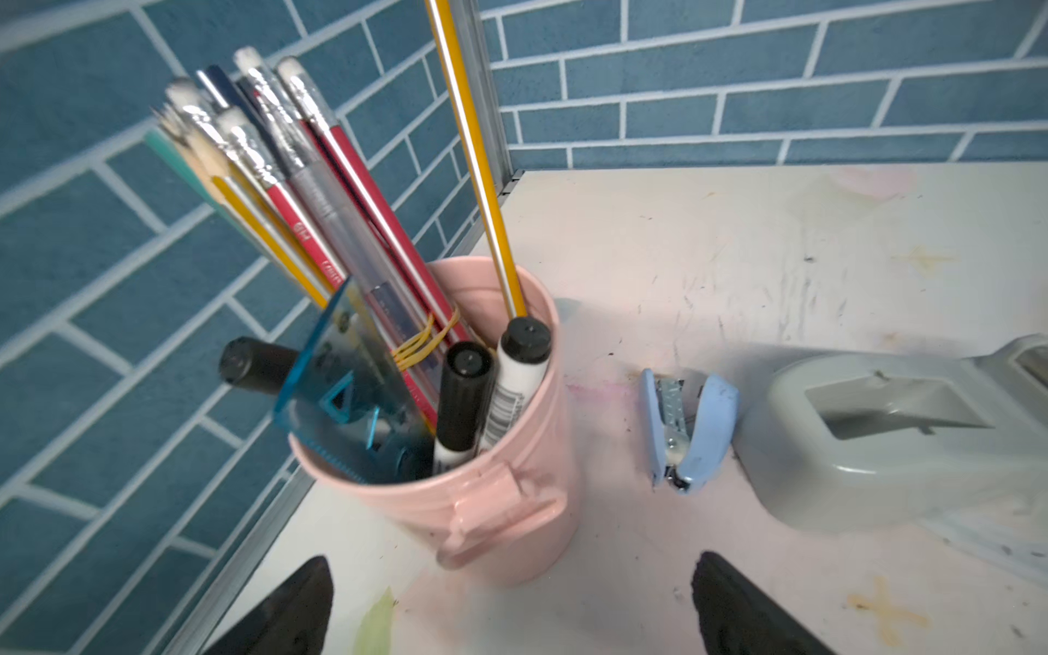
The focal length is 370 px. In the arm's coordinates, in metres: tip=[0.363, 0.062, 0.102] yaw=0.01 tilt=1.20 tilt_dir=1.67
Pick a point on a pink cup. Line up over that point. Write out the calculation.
Pink cup: at (514, 489)
Going straight down, the gripper lands at: (556, 617)
Gap right in the picture ≈ 0.000 m
Gap up in the picture ≈ 0.016 m
Picture right, in the arm's axes = (cos(yaw), sin(yaw)) = (cos(0.01), sin(0.01)) = (1.000, 0.010)
Picture up, in the arm's axes = (-sin(yaw), cos(yaw)) = (-0.010, 1.000)
Move = gap right * picture right + gap up * picture up = 0.000 * (1.000, 0.010) + 0.016 * (-0.010, 1.000) = (0.000, 0.016) m
Target = tip + move = (0.363, 0.062) + (0.000, 0.016) = (0.363, 0.078) m
Distance to move = sqrt(0.000^2 + 0.016^2) = 0.016 m
Lined up before moving (within 0.02 m)? 0.016 < 0.02, so yes
